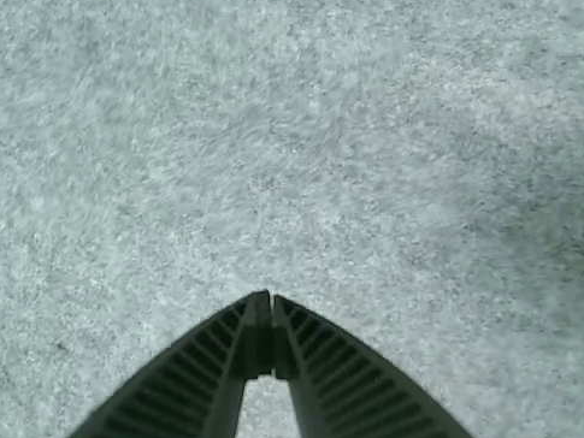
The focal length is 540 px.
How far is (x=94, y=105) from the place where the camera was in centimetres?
30.1

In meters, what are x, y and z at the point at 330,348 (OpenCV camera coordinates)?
(0.008, 0.027, 0.112)

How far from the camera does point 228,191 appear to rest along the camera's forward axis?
27.6 centimetres

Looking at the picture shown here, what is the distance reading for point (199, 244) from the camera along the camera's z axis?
278 millimetres

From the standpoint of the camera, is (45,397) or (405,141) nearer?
(405,141)

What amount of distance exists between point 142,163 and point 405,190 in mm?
139

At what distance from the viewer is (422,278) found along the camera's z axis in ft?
0.803

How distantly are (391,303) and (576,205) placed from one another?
8.9 centimetres

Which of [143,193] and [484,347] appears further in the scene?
[143,193]

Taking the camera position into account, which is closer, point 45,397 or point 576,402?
point 576,402

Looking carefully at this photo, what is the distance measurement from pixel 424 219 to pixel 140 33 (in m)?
0.180

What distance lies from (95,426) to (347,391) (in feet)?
0.141

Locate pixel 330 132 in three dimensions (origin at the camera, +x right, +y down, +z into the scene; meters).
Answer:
(0.019, -0.042, 0.261)

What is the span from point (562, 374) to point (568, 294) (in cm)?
3.4

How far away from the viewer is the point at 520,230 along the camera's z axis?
23.4 cm

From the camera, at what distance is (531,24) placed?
23.7 cm

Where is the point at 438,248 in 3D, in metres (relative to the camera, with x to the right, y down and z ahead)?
(0.066, 0.013, 0.243)

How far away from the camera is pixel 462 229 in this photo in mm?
241

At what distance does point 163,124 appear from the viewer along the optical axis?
0.945 ft

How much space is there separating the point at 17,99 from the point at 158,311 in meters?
0.149

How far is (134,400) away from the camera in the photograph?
0.319 feet
